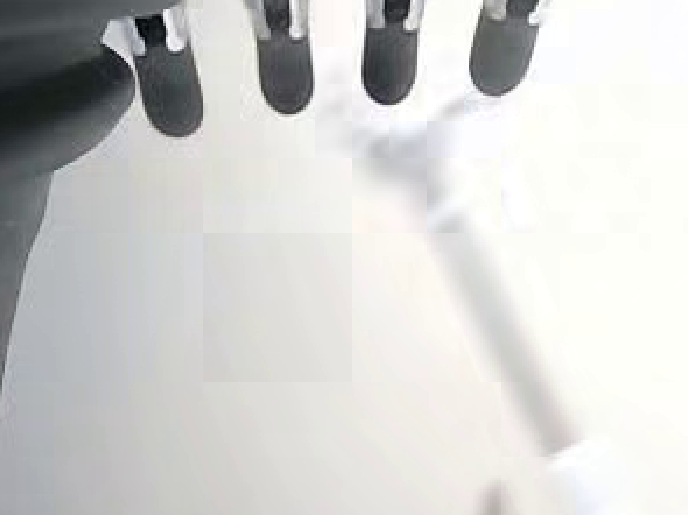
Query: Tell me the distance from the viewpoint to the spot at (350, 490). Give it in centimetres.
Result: I'd say 61.8 centimetres.
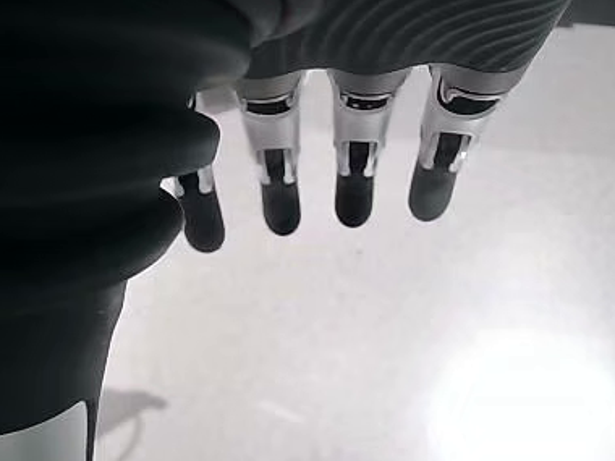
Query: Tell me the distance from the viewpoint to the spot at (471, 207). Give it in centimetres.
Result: I'd say 58.8 centimetres.
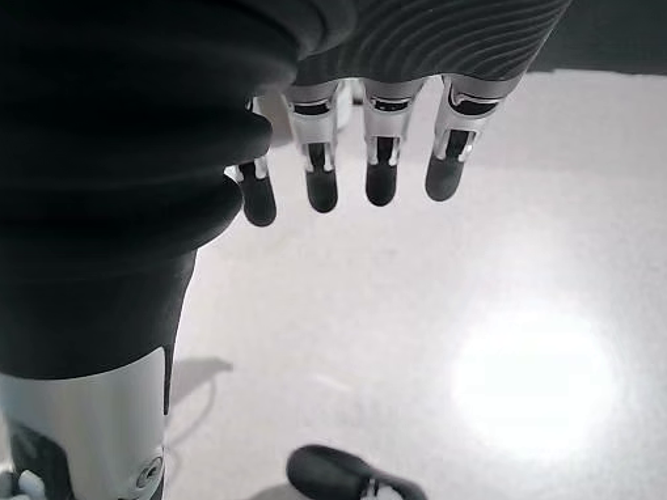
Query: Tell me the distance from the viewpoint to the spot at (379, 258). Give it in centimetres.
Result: I'd say 59.5 centimetres.
